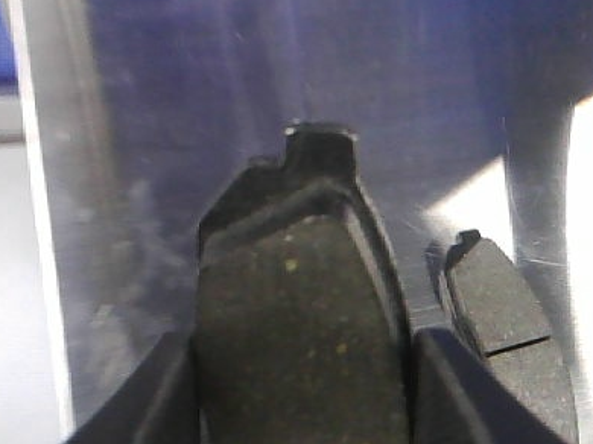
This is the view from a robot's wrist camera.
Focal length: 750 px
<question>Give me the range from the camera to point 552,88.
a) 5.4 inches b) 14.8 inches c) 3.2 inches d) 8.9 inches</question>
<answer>b</answer>
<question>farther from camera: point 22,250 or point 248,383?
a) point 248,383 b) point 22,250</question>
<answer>b</answer>
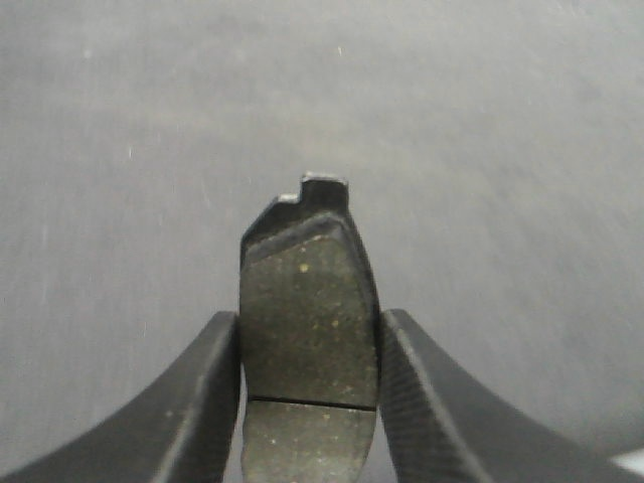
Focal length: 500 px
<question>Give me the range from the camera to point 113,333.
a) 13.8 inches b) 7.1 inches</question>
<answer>a</answer>
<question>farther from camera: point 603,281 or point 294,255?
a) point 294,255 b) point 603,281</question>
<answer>b</answer>
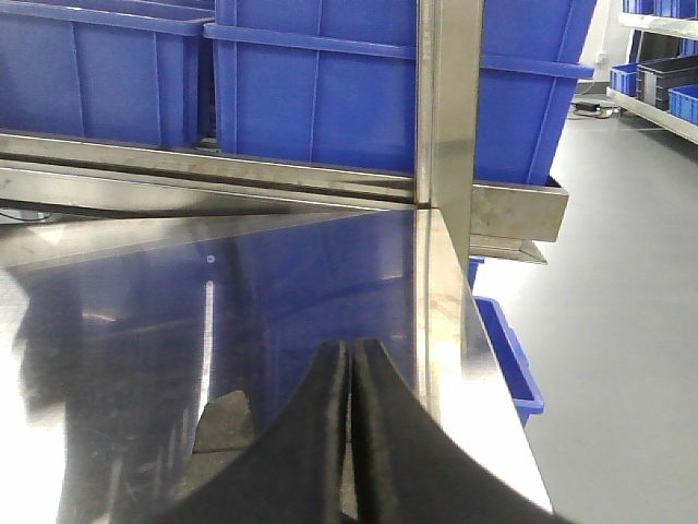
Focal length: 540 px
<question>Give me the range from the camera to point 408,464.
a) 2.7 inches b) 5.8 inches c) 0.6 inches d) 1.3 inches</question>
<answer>a</answer>
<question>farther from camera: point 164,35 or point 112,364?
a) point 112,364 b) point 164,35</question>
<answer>b</answer>
